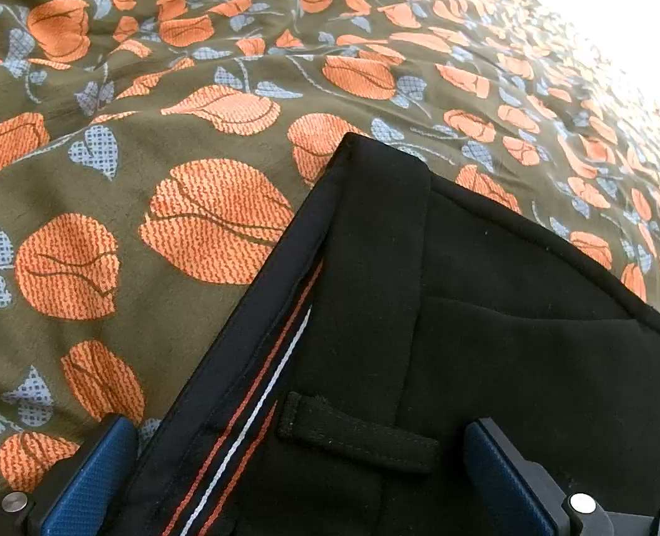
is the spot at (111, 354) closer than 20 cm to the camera Yes.
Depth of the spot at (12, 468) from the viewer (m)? About 0.056 m.
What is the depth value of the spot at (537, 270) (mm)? About 138 mm.
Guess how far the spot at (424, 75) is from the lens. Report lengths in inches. About 8.8 in.
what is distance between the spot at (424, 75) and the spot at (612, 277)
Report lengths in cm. About 16.4 cm.
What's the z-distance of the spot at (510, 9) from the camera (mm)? About 654 mm.
